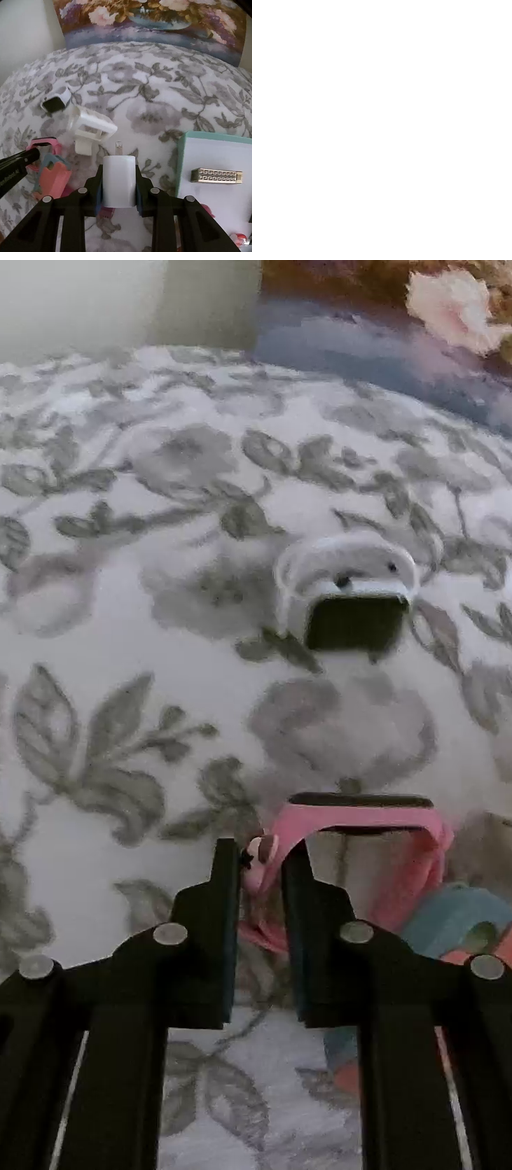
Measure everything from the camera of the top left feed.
Query: Depth reading at the white plastic holder at (91, 124)? Tell me briefly.
Result: Roughly 4.6 inches.
Query: Along the viewing direction, how far away is the white charger block at (119, 180)? Tell me briefly.
Result: About 3.2 inches from the camera.
Query: What's the depth to the spot at pixel (24, 110)? Tell me briefly.
Result: That's 8.0 inches.
Query: Looking at this photo, what's the depth of the spot at pixel (156, 104)? Tell me briefly.
Result: The camera is 6.7 inches from the spot at pixel (156, 104).
Query: What's the length of the vector from the white plastic holder at (91, 124) to the white charger block at (119, 180)? Tell me briefly.
Result: Around 2.5 inches, point to point.
Query: closest to cam between the spot at pixel (180, 143) and the spot at pixel (212, 96)? Tell me briefly.
Result: That's the spot at pixel (180, 143).
